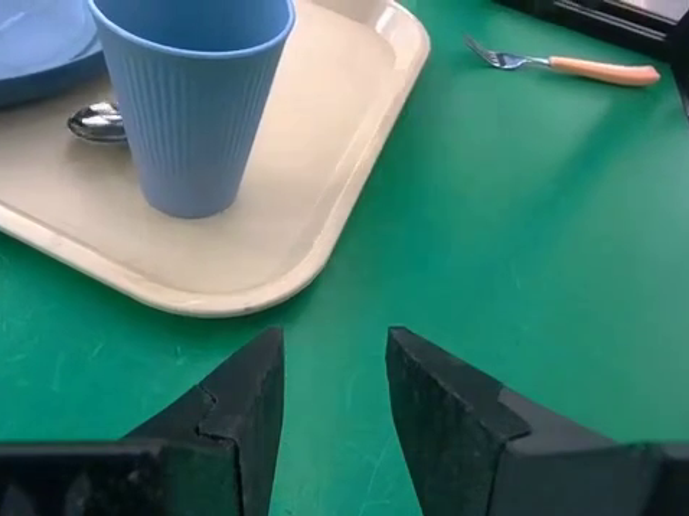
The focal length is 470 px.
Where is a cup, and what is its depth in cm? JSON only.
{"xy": [205, 59], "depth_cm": 17.1}
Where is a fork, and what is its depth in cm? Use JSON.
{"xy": [630, 77], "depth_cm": 43.1}
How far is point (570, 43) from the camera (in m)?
0.472
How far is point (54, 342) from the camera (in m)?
0.207
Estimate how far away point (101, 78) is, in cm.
30.9
